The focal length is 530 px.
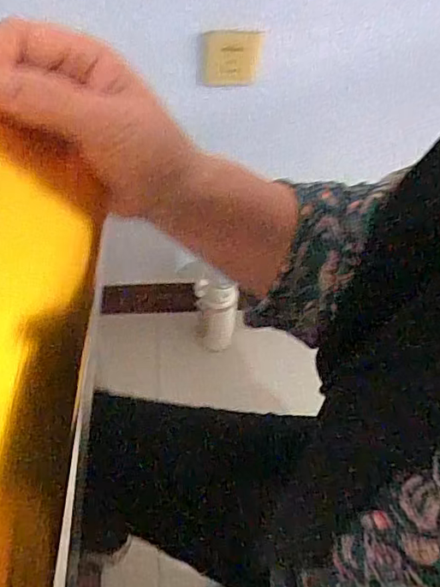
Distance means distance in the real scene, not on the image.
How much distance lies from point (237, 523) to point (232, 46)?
0.63 meters

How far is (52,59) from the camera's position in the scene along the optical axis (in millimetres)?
232

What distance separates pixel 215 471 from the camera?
1.775ft

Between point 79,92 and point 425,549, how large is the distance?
0.25 m

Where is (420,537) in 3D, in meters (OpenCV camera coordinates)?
(0.086, 0.105, 0.240)

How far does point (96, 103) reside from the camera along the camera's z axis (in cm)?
24.1

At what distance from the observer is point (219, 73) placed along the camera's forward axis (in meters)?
0.79

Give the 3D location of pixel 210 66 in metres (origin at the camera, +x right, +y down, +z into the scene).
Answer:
(-0.016, -0.341, 0.781)

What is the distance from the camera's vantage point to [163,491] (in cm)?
53.5

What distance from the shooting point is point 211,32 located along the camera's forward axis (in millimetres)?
739

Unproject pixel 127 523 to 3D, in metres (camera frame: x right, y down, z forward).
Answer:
(-0.094, 0.232, 0.530)

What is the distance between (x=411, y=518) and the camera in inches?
9.73

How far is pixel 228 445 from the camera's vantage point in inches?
21.60

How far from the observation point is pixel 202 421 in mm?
561

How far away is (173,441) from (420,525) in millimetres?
339
